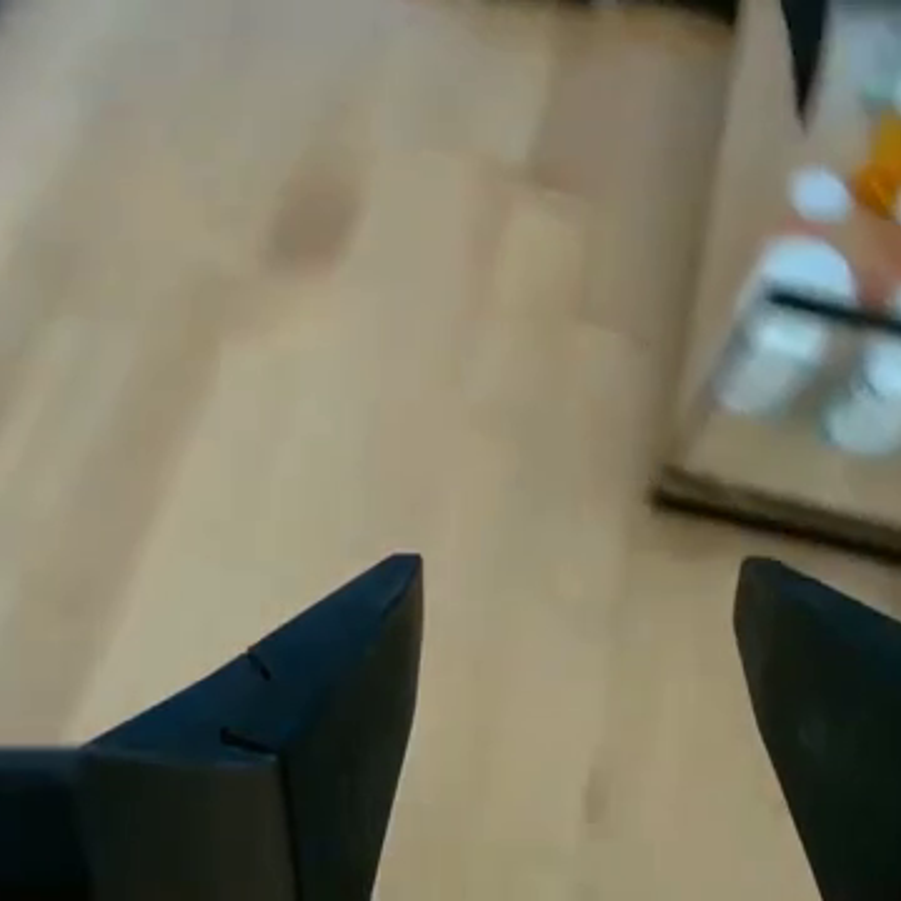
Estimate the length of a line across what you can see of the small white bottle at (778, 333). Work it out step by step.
Real size ~ 9.0 cm
Edge pixels: (736, 411), (827, 244)
Size in the image = sqrt((827 - 736)**2 + (411 - 244)**2) = 190 px
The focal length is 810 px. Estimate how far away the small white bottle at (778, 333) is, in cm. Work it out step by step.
Depth = focal length * real size / size in the image = 810 * 9.0 / 190 = 38.4 cm
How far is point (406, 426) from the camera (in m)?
0.442
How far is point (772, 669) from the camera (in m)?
0.093
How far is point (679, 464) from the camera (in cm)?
39.5
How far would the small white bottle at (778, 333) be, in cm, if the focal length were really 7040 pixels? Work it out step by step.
Depth = focal length * real size / size in the image = 7040 * 9.0 / 190 = 333.5 cm
